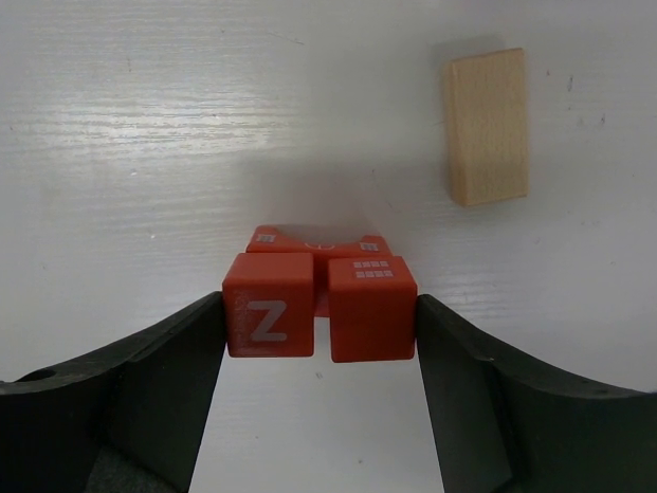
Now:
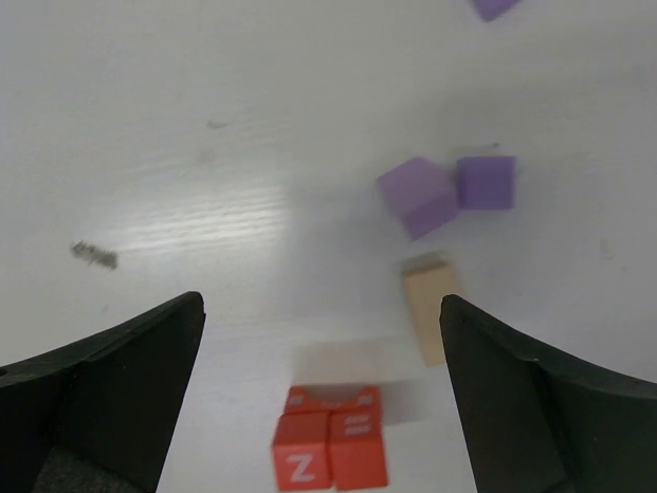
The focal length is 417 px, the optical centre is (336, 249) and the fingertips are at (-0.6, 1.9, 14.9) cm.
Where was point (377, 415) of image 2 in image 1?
[397, 262]
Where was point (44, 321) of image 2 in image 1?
out of view
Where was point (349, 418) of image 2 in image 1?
[358, 262]
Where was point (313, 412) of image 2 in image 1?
[292, 251]
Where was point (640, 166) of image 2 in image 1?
out of view
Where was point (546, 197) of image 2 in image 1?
out of view
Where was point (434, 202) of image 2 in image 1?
out of view
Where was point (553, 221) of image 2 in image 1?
out of view
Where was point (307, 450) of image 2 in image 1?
[280, 296]
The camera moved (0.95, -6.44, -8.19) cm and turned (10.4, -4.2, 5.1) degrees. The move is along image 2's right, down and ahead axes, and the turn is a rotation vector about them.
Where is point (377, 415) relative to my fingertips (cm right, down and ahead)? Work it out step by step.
Match in image 1: (397, 262)
Lens distortion: small
With the camera's turn undone = (397, 262) rotated by (-10.4, 4.2, -5.1) degrees = (435, 333)
Disparity in y = 333 - 415 = -82 px
Pixels from centre = 333 - 249 = 84 px
Depth = (focal length * move down - pixels from centre * move ahead) / disparity = (417 * (-6.44) - 84 * (-8.19)) / (-82) = (-2685.48 - (-687.96)) / (-82) = -1997.52 / (-82) = 24.4 cm
Right of the camera = (x - centre x) * depth / focal length = (377 - 336) * 24.4 / 417 = 2.4 cm
Down from the camera = (y - centre y) * depth / focal length = (415 - 249) * 24.4 / 417 = 9.7 cm
Offset = (right, down, depth) - fingertips = (2.4, 9.7, 24.4) - (-0.6, 1.9, 14.9) = (3.0, 7.8, 9.5) cm
Between the fingers? no
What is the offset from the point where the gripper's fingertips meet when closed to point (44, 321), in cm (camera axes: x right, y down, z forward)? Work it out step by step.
Match in image 1: out of view, so can't triangulate
Depth by eye ~ 27.3 cm
Right of the camera ~ -19.4 cm
Down from the camera ~ 4.7 cm
Offset = (right, down, depth) - fingertips = (-19.4, 4.7, 27.3) - (-0.6, 1.9, 14.9) = (-18.8, 2.8, 12.4) cm
Between the fingers? no
